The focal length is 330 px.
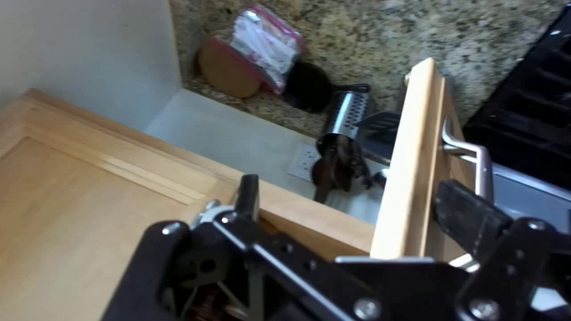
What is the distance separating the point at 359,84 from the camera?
0.857 meters

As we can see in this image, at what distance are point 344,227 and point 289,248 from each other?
357 millimetres

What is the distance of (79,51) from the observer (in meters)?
0.567

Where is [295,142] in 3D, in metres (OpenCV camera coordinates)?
(0.021, -0.051, 0.911)

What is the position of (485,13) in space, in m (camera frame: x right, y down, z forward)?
(0.386, -0.289, 0.639)

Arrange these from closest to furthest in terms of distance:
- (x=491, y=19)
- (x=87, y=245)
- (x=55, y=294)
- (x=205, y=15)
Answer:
1. (x=55, y=294)
2. (x=87, y=245)
3. (x=491, y=19)
4. (x=205, y=15)

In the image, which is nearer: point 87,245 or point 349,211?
point 87,245

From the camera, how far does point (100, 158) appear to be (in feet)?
1.393

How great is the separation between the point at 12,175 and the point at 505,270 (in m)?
0.505

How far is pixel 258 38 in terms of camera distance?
2.538 ft

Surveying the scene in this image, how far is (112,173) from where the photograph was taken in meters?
0.419

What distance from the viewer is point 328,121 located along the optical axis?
32.30 inches

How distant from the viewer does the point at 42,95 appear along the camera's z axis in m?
0.486

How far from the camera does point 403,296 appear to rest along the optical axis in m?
0.083

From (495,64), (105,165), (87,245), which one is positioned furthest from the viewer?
(495,64)

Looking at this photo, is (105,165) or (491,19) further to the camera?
(491,19)

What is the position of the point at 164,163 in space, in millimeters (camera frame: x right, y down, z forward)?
(-162, 3, 429)

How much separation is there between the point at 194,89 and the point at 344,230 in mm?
703

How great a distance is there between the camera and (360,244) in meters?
0.425

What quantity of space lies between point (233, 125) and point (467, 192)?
820 mm

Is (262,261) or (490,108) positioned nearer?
(262,261)

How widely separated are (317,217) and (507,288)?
1.201ft

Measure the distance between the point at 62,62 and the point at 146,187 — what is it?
307 millimetres
